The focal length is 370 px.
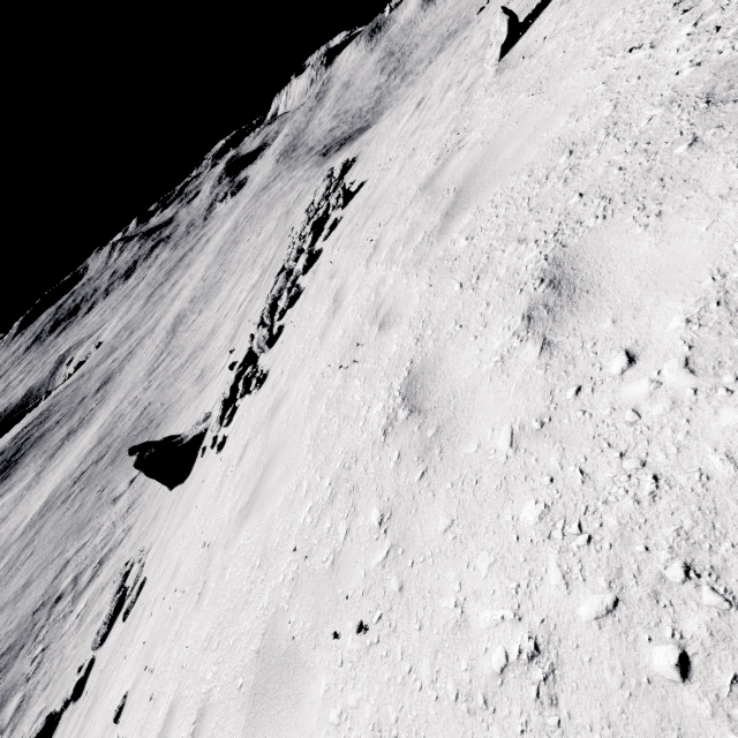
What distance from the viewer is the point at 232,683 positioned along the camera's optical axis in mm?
2885

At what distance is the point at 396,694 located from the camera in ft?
5.20

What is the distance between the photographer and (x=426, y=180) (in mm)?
5547

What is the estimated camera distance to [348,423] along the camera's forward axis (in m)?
3.40

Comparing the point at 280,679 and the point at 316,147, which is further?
the point at 316,147

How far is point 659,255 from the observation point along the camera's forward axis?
1552mm

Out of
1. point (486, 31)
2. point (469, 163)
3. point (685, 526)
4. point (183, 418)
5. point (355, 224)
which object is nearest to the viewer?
point (685, 526)

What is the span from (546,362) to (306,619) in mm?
2208

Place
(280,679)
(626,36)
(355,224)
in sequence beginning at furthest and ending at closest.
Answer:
(355,224)
(626,36)
(280,679)

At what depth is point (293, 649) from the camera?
239 centimetres

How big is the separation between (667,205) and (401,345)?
1.97m

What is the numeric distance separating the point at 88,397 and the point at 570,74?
62.7 metres

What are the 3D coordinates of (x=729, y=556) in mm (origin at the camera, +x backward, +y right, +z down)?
(-951, 929, 483)

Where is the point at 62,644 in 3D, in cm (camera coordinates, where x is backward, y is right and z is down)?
(-1387, -1151, 1034)

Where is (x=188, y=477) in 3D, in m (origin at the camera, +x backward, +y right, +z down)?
(-13.03, -6.37, 3.85)

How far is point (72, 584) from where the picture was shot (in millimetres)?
16750

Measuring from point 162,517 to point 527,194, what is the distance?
1548cm

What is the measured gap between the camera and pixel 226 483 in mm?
6879

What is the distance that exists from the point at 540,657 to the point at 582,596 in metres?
0.25

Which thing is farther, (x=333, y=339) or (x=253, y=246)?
(x=253, y=246)

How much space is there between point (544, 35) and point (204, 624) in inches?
330

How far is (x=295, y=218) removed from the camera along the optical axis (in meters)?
29.2

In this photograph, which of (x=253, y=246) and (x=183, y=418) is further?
(x=253, y=246)
